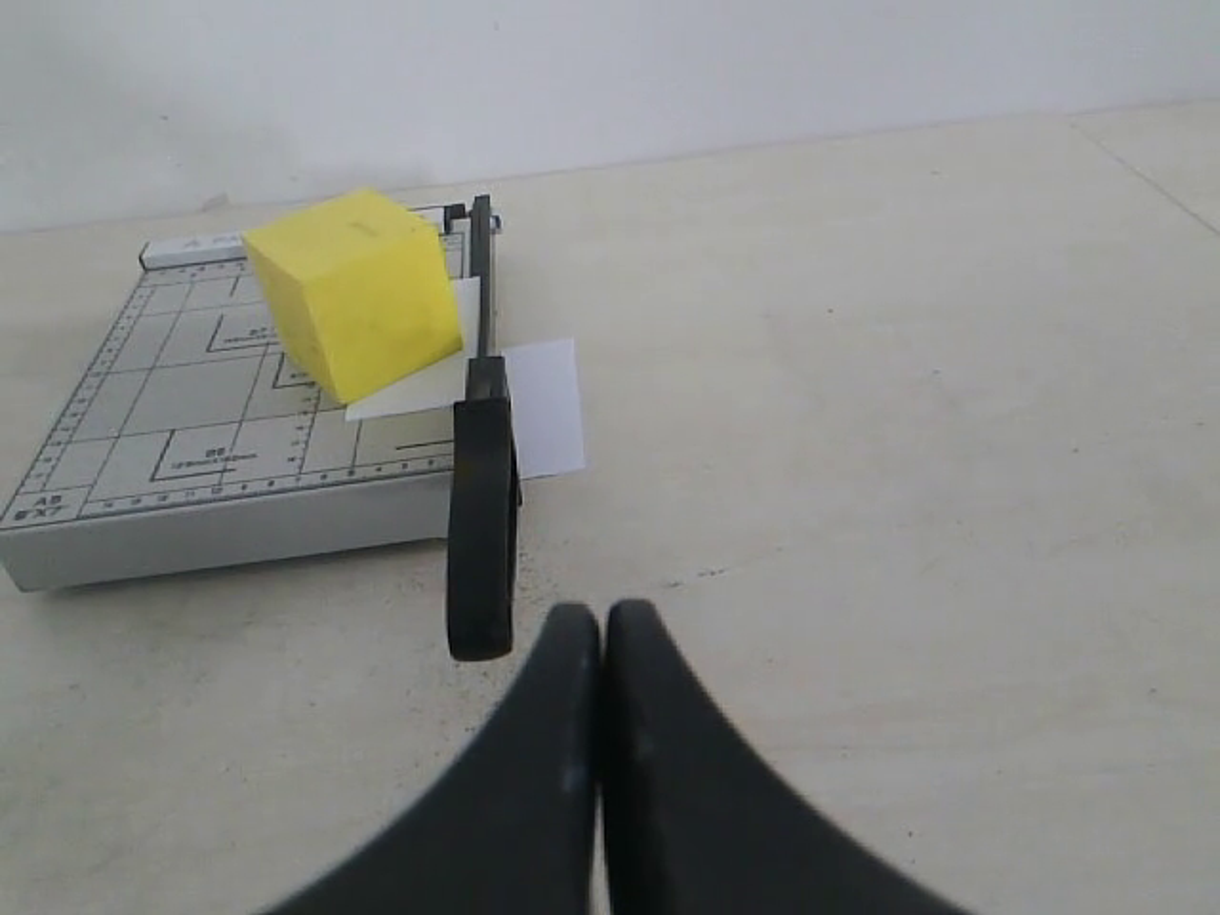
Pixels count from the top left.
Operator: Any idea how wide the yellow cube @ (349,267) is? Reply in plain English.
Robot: Measured across, the yellow cube @ (349,267) comes to 0.080 metres.
